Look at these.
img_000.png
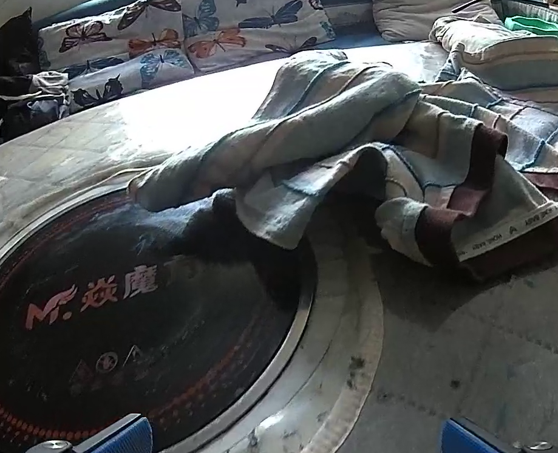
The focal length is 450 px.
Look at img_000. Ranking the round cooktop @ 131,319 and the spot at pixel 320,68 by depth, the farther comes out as the spot at pixel 320,68.
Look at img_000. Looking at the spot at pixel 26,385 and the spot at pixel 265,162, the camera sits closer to the spot at pixel 26,385.
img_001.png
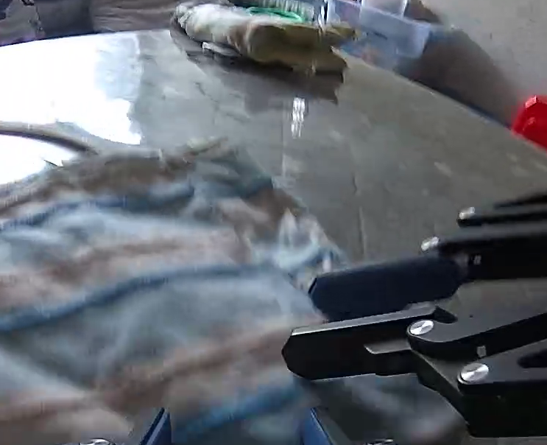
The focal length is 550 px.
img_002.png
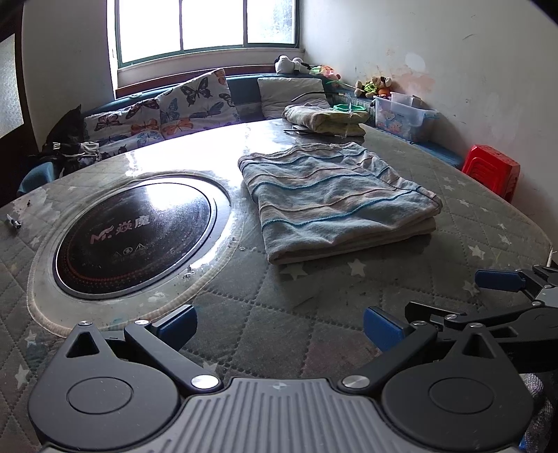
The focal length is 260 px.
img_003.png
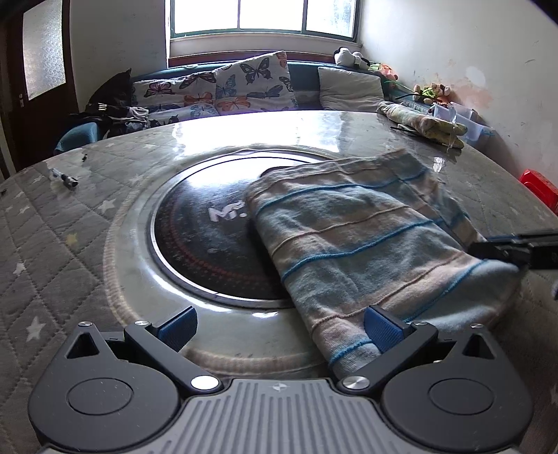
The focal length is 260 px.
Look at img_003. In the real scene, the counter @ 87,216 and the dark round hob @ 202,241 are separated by 15.0 centimeters, point to point.
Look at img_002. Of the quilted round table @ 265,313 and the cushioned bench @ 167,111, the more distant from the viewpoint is the cushioned bench.
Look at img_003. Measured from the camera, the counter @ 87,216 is 22.8 centimeters away.
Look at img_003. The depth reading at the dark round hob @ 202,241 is 22.1 centimeters.
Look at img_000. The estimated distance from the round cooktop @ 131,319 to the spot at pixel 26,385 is 7.1 centimeters.
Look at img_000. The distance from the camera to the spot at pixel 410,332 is 20.0 centimeters.
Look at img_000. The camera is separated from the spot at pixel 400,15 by 179.8 centimeters.
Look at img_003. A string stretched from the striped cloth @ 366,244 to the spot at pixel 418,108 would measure 214.5 centimeters.
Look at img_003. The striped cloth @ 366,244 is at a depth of 18.2 centimeters.
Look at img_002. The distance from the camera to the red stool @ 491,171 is 99.9 centimeters.
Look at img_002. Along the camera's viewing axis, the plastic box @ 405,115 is 147.3 centimeters out.
